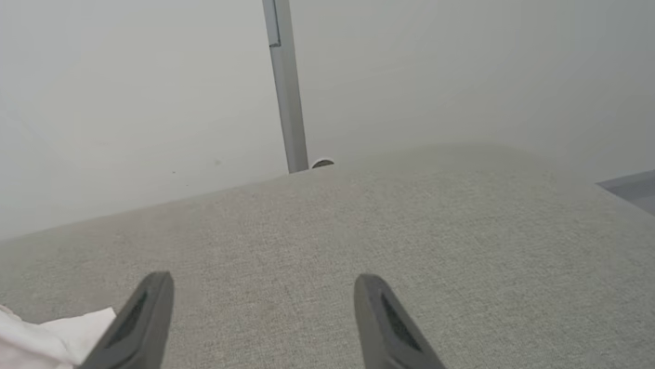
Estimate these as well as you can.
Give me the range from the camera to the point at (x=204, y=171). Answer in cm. 64.9 centimeters
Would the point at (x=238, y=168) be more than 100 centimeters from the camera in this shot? no
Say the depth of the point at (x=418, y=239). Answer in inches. 12.9 inches
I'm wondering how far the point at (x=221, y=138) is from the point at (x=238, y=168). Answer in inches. 2.0 inches
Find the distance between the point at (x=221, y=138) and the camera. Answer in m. 0.640 meters
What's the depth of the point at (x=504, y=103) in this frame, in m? 0.800 meters
